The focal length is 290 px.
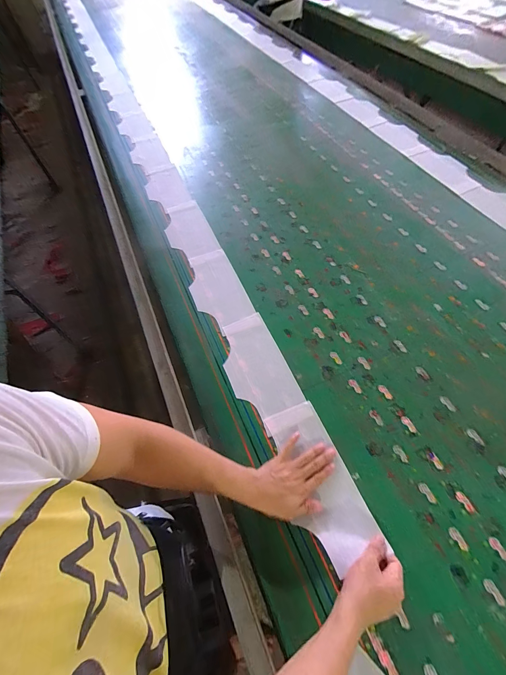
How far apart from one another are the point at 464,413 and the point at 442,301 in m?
0.291

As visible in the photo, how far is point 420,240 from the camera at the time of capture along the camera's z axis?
0.866 meters

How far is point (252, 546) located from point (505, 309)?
0.798 m

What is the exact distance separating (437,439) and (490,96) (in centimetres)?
175.2

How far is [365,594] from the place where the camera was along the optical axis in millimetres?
404

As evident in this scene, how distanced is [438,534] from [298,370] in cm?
38.1

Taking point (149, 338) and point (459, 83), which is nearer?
point (149, 338)

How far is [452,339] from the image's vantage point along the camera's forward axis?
68.8 centimetres

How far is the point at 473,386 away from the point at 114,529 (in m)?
0.707

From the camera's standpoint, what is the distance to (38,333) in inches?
72.72

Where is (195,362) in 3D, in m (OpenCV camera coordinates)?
(-0.142, 0.061, 0.715)

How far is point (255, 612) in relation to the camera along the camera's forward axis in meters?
0.478

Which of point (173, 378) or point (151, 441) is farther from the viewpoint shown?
point (173, 378)

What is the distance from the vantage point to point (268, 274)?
82.3 cm

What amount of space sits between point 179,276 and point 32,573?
75.3cm

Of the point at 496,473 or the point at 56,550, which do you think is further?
the point at 496,473

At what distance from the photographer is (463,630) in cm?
43.9

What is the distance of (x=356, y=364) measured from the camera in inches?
26.25

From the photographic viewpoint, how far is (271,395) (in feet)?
2.117

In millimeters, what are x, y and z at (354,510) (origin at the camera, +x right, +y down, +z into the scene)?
(180, 307, 517)

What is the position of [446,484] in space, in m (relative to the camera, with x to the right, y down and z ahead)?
(0.356, 0.271, 0.536)

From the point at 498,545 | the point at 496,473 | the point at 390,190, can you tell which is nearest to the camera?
the point at 498,545

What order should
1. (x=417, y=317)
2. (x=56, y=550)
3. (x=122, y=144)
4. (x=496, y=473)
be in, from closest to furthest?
(x=56, y=550) → (x=496, y=473) → (x=417, y=317) → (x=122, y=144)
